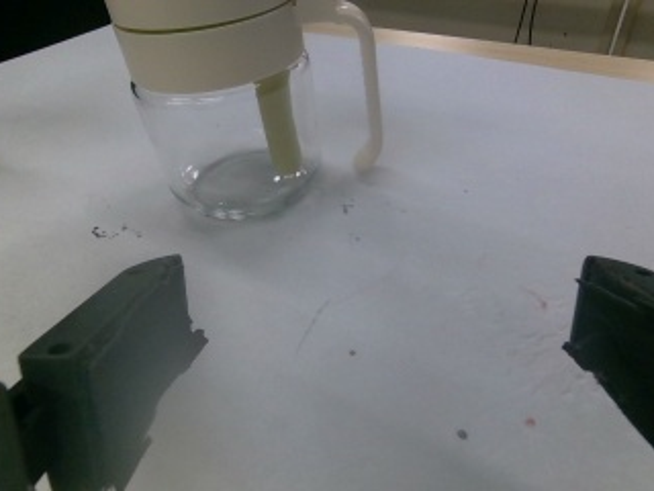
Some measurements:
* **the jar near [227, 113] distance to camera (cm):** 19
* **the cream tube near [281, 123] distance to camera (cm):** 20
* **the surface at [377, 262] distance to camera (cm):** 20
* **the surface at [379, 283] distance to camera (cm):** 19
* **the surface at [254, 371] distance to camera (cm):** 16
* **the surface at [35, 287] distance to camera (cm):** 21
